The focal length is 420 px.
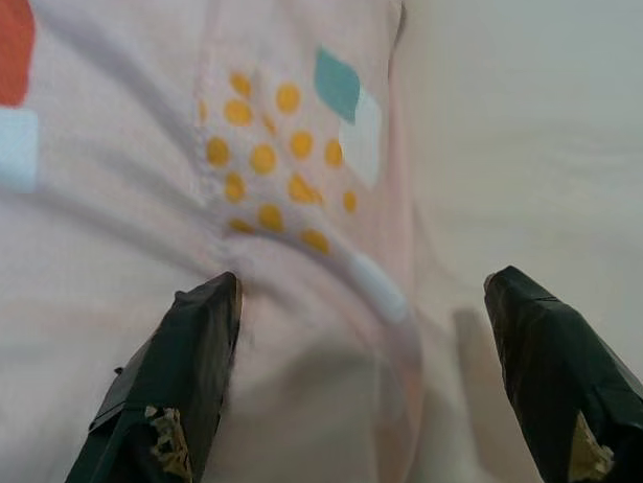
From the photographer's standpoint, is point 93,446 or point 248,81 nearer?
point 93,446

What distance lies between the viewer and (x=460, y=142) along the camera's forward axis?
16.7cm

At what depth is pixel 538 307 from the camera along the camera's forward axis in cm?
8.4

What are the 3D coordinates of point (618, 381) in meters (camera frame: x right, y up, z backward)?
(0.048, -0.023, -0.068)

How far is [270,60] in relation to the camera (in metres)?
0.105

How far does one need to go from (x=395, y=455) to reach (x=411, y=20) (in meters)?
0.195

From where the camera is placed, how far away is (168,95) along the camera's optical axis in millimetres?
98

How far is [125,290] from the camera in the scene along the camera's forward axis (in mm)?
103

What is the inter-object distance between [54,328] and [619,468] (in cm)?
11.1

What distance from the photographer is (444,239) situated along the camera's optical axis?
151 millimetres

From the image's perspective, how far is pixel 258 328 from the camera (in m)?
0.105

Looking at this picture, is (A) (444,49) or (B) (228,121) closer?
(B) (228,121)

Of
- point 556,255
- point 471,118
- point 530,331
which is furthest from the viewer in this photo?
point 471,118

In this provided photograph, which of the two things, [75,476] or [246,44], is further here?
[246,44]

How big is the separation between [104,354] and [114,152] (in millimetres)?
48

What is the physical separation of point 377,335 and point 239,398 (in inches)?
1.42

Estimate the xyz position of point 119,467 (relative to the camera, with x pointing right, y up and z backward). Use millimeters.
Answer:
(-29, -33, -61)

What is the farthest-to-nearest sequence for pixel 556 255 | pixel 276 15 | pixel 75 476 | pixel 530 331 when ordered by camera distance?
pixel 556 255, pixel 276 15, pixel 530 331, pixel 75 476

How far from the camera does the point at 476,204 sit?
153 millimetres

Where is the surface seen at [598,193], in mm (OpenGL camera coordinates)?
(91, 16, -137)

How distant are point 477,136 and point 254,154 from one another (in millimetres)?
105

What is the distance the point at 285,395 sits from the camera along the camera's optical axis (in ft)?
0.331

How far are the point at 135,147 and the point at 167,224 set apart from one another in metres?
0.020
